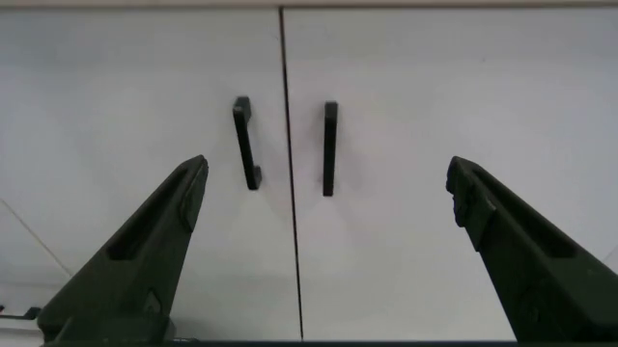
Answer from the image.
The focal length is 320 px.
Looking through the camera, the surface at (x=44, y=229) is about 44 cm away.
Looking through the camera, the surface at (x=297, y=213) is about 36 cm away.
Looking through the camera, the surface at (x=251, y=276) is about 46 cm away.
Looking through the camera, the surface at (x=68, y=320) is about 6 cm away.
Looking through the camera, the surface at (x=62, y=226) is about 43 cm away.
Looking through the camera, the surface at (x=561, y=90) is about 24 cm away.
